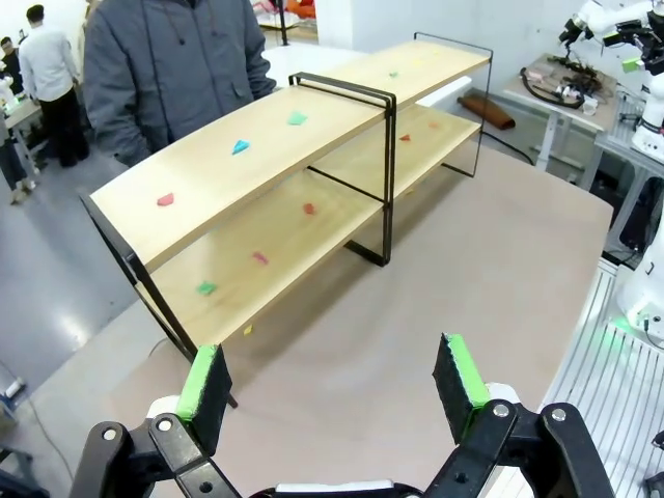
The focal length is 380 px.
At what distance from the camera does the spot at pixel (x=353, y=387) appear? Answer in cm. No need to be exact. Digits only.
59
From the camera, how far is the spot at pixel (x=43, y=471)? Answer in cm. No need to be exact. Digits only.
114
How far does the spot at pixel (x=557, y=116) lie from the point of view of this shot? Answer in cm. No need to be exact. Digits only.
168
Say how far the spot at pixel (x=617, y=441) is from the spot at pixel (x=251, y=308). Answer in cm. No need to be exact. Digits only.
79
Let me know the depth of the spot at pixel (x=251, y=308). Answer in cm. No need to be exact. Digits only.
51
Tell me the distance from the viewpoint to the spot at pixel (x=357, y=478). Answer in cm. No need to be exact. Digits only.
48
